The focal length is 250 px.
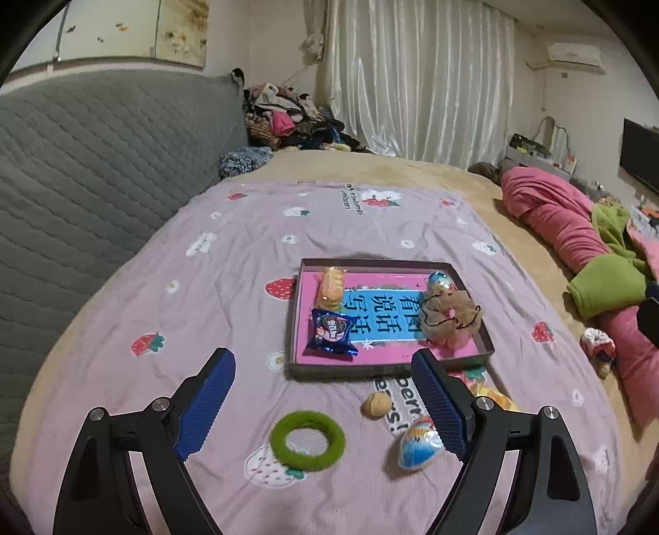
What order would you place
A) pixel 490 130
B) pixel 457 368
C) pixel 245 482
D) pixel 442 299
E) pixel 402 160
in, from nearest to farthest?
pixel 245 482
pixel 457 368
pixel 442 299
pixel 402 160
pixel 490 130

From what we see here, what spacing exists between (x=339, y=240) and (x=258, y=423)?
16.33 inches

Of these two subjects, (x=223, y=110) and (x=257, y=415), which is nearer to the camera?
(x=257, y=415)

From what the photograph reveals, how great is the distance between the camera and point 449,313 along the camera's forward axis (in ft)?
1.19

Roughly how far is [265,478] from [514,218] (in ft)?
3.65

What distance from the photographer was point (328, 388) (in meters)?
0.31

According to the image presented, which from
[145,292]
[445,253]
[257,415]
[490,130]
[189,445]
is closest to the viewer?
[189,445]

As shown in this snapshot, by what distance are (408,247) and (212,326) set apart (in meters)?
0.44

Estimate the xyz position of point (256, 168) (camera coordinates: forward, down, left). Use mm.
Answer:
(1132, -561, 339)

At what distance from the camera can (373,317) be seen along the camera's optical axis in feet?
1.33

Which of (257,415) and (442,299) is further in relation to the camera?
(442,299)

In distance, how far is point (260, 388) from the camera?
0.30m

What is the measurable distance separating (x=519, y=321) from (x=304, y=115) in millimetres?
1872

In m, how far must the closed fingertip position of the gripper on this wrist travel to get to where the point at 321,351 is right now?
0.23

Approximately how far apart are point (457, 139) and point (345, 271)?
2.71 meters

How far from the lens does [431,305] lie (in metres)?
0.38

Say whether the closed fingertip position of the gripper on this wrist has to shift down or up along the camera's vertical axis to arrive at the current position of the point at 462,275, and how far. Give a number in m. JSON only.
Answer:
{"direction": "up", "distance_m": 0.050}

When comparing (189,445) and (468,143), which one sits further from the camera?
(468,143)

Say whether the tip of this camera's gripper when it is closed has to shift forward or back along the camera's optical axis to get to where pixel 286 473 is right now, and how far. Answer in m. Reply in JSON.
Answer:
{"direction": "forward", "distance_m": 0.083}

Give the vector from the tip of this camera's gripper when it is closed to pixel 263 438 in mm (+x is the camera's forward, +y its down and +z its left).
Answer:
(114, 144, 70)

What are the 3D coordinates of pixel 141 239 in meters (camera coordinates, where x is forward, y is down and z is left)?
(0.591, -0.124, 0.533)

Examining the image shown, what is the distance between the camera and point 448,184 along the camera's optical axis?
1067 millimetres

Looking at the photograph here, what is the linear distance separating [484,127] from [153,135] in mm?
3101

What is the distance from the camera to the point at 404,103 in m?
1.96

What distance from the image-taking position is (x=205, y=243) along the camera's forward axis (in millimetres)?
544

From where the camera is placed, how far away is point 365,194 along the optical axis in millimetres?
808

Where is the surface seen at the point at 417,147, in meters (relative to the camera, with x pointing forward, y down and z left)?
(2.269, -1.406, -0.962)
